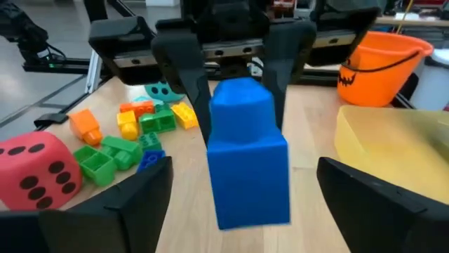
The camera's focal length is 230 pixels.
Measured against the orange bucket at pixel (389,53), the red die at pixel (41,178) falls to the left in the image.
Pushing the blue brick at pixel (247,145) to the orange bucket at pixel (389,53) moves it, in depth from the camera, farther
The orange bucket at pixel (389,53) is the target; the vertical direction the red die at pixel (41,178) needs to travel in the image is up.
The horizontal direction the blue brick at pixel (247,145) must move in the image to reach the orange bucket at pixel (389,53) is right.
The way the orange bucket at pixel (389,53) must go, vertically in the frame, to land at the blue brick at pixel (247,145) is down.
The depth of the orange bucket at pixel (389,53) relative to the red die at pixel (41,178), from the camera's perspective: farther.
